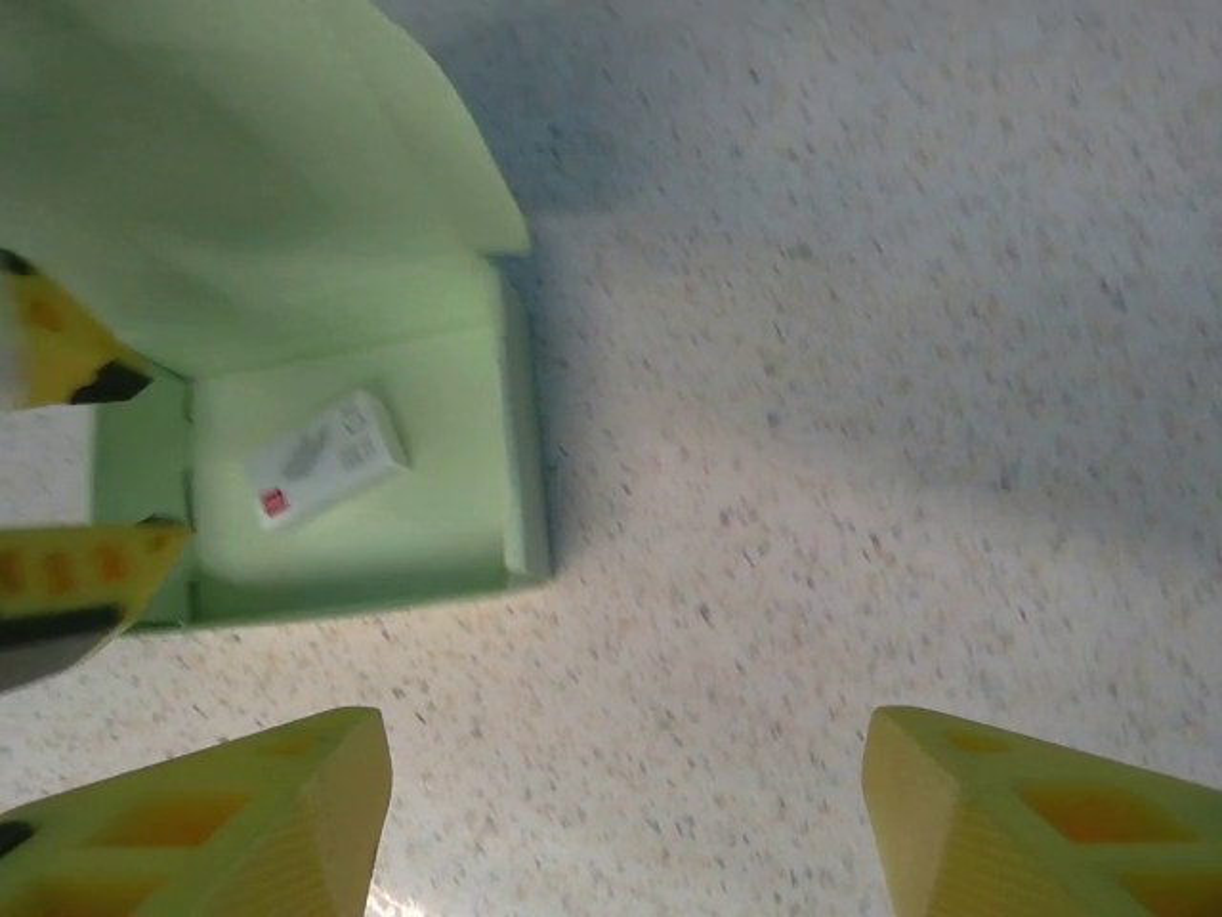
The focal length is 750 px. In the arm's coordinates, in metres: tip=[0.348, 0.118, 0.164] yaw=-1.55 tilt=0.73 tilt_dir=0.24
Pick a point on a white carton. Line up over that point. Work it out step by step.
White carton: at (325, 459)
Where the gripper would land: (717, 688)
Gap right in the picture ≈ -0.133 m
Gap up in the picture ≈ 0.080 m
Picture right, in the arm's axes = (cos(yaw), sin(yaw)) = (cos(-1.55), sin(-1.55)) = (0.021, -1.000)
Picture up, in the arm's axes = (-sin(yaw), cos(yaw)) = (1.000, 0.021)
Move = gap right × picture right + gap up × picture up = -0.133 × (0.021, -1.000) + 0.080 × (1.000, 0.021) = (0.077, 0.135) m
Target = tip + move = (0.348, 0.118) + (0.077, 0.135) = (0.425, 0.253) m
Distance to move = √(0.077² + 0.135²) = 0.155 m
Already lined up (within 0.02 m)? 0.155 ≥ 0.02, so no
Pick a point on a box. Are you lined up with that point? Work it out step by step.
Box: at (354, 545)
Where the gripper would land: (717, 688)
Gap right in the picture ≈ -0.130 m
Gap up in the picture ≈ 0.051 m
Picture right, in the arm's axes = (cos(yaw), sin(yaw)) = (cos(-1.55), sin(-1.55)) = (0.021, -1.000)
Picture up, in the arm's axes = (-sin(yaw), cos(yaw)) = (1.000, 0.021)
Move = gap right × picture right + gap up × picture up = -0.130 × (0.021, -1.000) + 0.051 × (1.000, 0.021) = (0.048, 0.131) m
Target = tip + move = (0.348, 0.118) + (0.048, 0.131) = (0.396, 0.249) m
Distance to move = √(0.048² + 0.131²) = 0.140 m
Lined up (within 0.02 m)? 0.140 ≥ 0.02, so no
